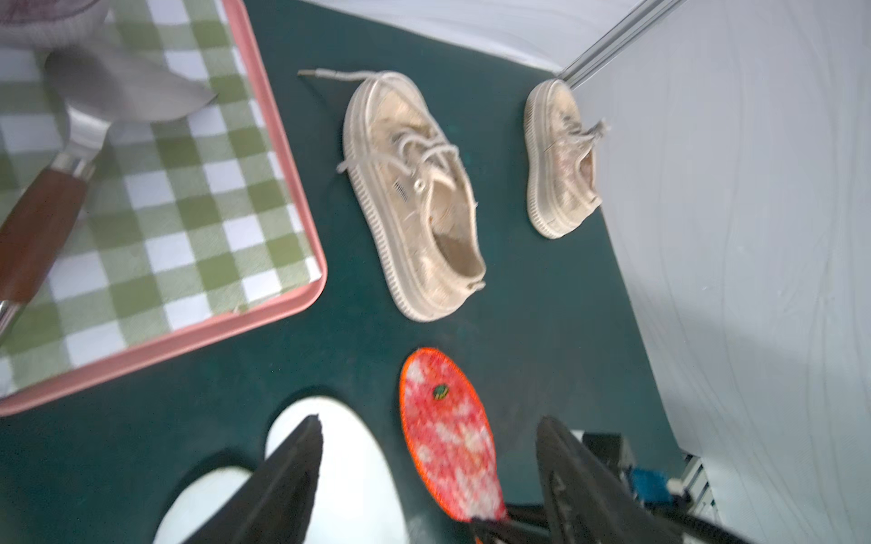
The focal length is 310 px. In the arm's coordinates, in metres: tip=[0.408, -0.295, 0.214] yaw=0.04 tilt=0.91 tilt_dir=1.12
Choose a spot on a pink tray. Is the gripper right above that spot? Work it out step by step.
Pink tray: at (295, 188)
Going straight down, the gripper lands at: (314, 396)
Offset right in the picture ≈ -0.037 m
Offset up in the picture ≈ 0.165 m
Picture right, in the arm's axes = (cos(yaw), sin(yaw)) = (cos(0.04), sin(0.04)) = (0.999, 0.040)
Picture up, in the arm's axes = (-sin(yaw), cos(yaw)) = (-0.040, 0.999)
Move = offset right × picture right + offset up × picture up = -0.037 × (0.999, 0.040) + 0.165 × (-0.040, 0.999) = (-0.044, 0.163) m
New position = tip + move = (0.408, -0.295) + (-0.044, 0.163) = (0.364, -0.132) m
Distance to move = √((-0.044)² + 0.163²) = 0.169 m
Lined up (within 0.02 m)? 0.169 ≥ 0.02, so no
